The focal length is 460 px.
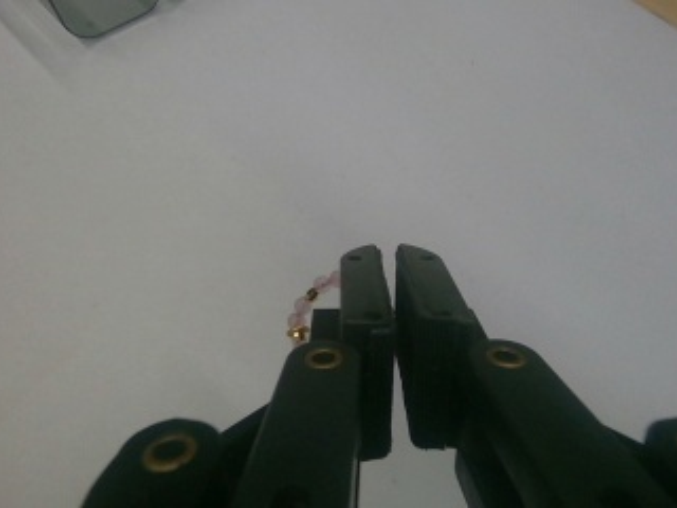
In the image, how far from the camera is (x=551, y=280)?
0.223 meters

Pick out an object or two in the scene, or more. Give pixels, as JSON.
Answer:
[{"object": "beaded bracelet", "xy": [305, 305]}]

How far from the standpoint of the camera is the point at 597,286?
0.733 feet

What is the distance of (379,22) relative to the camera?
11.62 inches

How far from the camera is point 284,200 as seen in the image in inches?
9.07

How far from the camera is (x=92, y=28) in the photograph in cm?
26.7

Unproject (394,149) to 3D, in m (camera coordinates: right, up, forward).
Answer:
(0.031, 0.057, 0.250)

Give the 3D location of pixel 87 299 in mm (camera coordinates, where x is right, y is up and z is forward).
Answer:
(-109, -20, 200)

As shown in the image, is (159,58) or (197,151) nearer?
(197,151)

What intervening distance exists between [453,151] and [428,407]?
0.202m

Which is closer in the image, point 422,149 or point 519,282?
point 519,282

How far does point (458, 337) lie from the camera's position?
7.3 centimetres

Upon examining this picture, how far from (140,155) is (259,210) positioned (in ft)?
0.230

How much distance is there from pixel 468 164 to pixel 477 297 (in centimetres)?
7.8

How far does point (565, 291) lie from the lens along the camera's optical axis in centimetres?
22.1

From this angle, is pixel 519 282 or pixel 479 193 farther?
pixel 479 193

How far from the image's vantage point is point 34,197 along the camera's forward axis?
0.721 ft

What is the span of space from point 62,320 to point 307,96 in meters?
0.169
